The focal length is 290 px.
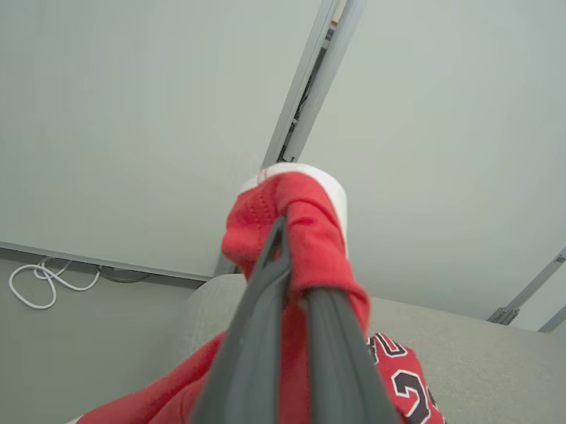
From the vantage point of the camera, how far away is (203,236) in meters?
0.76

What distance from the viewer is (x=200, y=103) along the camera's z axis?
58.3 cm

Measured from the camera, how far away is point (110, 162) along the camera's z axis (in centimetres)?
62.7

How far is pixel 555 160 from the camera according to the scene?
0.73 metres

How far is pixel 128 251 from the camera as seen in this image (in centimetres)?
76.0

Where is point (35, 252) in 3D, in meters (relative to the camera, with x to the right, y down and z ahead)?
(-0.619, 0.101, 0.726)

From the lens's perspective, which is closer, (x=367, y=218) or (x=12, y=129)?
(x=12, y=129)

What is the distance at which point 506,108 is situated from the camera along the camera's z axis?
63.6 centimetres

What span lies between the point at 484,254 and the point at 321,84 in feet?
2.58

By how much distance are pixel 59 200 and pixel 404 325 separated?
787 mm

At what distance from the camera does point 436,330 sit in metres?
0.56

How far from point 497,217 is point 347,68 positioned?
2.155 ft

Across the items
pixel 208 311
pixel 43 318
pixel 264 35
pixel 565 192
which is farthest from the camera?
pixel 565 192

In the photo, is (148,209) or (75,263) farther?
(75,263)

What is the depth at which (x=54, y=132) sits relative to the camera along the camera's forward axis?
581mm

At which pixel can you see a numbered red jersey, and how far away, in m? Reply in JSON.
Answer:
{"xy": [410, 383], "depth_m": 0.263}

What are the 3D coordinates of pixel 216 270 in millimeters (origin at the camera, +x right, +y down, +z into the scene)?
(-190, 167, 830)

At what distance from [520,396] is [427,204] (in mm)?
466
